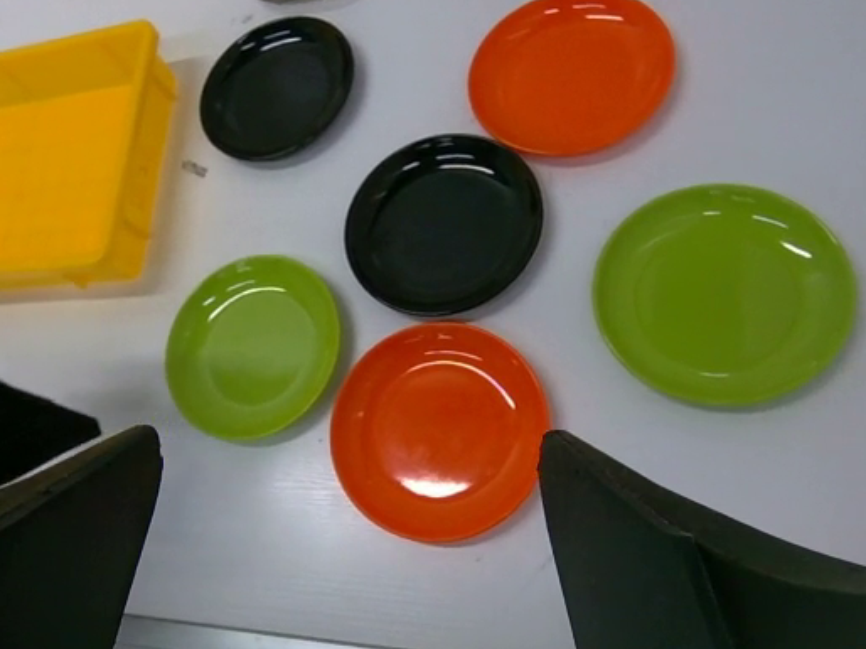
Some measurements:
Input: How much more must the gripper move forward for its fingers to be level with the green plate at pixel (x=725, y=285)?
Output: Approx. 23.3 cm.
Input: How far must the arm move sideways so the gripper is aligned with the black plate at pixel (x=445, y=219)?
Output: Right by 6.0 cm.
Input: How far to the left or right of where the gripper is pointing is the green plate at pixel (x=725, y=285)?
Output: Right by 23.5 cm.
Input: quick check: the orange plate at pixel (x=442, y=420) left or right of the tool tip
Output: Right.
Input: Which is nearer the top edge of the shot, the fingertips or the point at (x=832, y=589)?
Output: The fingertips.
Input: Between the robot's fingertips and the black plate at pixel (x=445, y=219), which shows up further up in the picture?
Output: The black plate at pixel (x=445, y=219).
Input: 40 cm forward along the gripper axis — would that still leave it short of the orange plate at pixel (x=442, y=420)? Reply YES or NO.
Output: NO.
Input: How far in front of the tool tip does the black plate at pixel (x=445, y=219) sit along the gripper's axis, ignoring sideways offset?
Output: Approx. 32.6 cm.
